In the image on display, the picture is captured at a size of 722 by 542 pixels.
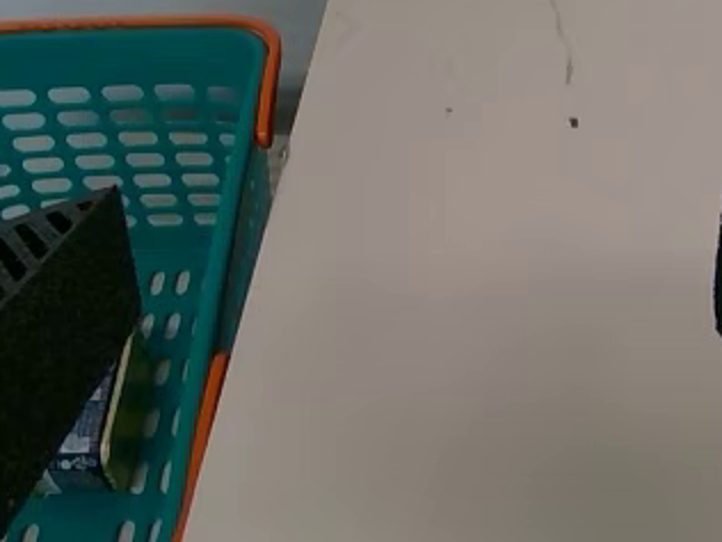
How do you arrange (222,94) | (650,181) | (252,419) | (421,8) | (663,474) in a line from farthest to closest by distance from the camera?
(222,94) → (421,8) → (650,181) → (252,419) → (663,474)

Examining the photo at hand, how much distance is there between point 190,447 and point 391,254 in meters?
0.104

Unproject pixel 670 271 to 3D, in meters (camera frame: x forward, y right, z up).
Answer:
(0.341, 0.122, 0.000)

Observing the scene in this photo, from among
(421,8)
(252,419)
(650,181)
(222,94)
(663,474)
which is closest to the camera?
(663,474)

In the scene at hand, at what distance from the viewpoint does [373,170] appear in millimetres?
391

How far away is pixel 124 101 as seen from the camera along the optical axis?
0.592 metres

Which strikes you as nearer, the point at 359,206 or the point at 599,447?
the point at 599,447

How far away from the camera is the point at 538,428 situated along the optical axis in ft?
1.015

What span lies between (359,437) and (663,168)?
0.575 feet

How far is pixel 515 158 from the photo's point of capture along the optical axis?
386mm

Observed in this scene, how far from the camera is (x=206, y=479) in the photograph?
31.4 centimetres

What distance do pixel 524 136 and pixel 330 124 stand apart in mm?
89

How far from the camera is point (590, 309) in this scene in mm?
335

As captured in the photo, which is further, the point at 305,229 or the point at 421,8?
the point at 421,8

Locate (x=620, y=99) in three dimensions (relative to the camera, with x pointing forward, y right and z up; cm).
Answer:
(40.1, 12.1, 8.0)

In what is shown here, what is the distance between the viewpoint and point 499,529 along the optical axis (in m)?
0.291

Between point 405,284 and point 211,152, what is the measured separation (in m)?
0.298

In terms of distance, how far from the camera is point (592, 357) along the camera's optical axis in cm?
32.3

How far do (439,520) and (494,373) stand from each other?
5.7 centimetres

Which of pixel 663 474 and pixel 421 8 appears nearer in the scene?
pixel 663 474

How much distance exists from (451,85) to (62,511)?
0.346 meters

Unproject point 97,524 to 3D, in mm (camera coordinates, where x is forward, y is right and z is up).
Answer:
(557, -151, -147)

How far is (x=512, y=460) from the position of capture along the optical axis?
30.4cm
